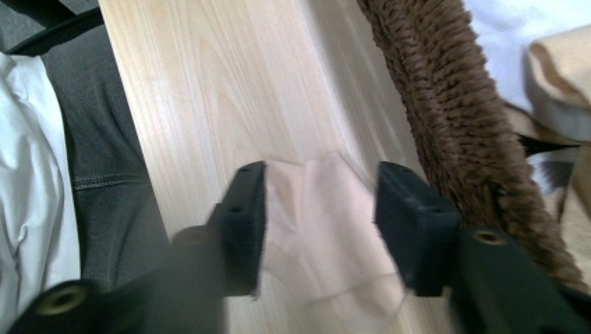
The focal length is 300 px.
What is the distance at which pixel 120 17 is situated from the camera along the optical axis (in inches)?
9.00

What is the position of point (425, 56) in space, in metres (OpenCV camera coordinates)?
(0.044, -0.037, 0.102)

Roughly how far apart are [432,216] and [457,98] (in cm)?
4.0

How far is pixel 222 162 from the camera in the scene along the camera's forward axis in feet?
0.693

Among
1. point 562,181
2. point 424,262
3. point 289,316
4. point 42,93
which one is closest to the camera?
point 424,262

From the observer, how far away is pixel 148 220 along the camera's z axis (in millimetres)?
310

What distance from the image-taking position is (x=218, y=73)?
0.699 feet

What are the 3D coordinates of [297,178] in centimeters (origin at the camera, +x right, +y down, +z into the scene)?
(0.2, 0.8, 20.1)

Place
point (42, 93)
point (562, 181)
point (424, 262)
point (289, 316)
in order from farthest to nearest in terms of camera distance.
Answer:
point (42, 93) > point (289, 316) > point (562, 181) > point (424, 262)

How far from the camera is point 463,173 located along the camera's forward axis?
0.334ft

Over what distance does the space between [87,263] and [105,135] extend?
13.0cm

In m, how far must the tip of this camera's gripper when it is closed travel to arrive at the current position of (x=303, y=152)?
0.090

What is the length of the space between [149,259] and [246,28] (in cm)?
24.0

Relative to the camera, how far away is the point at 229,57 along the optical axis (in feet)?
0.695

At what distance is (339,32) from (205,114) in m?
0.107

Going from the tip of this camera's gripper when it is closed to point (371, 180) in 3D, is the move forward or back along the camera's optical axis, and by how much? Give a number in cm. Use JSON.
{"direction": "forward", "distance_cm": 8.0}

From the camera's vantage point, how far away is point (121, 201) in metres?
0.311

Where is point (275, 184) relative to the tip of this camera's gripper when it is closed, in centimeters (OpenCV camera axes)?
(-2.2, 0.5, 9.1)

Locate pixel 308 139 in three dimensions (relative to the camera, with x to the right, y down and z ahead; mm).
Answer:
(9, -18, 200)

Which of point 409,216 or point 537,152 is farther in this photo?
point 537,152

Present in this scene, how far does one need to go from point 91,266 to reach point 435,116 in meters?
0.336

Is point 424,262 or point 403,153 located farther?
point 403,153

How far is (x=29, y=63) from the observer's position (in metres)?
0.328

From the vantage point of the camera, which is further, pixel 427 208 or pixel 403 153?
pixel 403 153

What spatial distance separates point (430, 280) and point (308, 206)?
127mm

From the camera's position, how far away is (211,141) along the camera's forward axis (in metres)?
0.213

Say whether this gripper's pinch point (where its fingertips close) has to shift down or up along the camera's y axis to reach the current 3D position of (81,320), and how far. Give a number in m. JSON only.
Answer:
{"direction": "down", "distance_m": 0.018}
